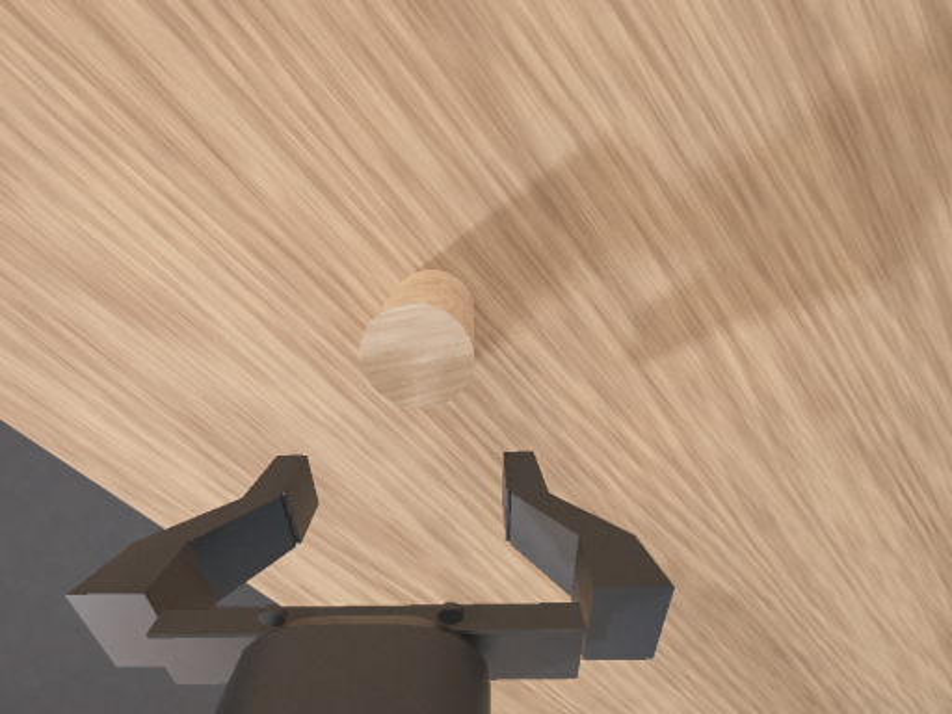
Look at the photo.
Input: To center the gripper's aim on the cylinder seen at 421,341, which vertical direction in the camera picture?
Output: Up
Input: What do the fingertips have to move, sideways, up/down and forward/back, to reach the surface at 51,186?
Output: 117 mm left, 83 mm up, 45 mm forward
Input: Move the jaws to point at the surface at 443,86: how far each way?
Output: 12 mm right, 111 mm up
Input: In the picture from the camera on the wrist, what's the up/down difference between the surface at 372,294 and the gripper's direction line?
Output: 47 mm up
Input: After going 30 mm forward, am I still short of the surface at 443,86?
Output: Yep
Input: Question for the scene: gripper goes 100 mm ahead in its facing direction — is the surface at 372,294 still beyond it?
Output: Nope
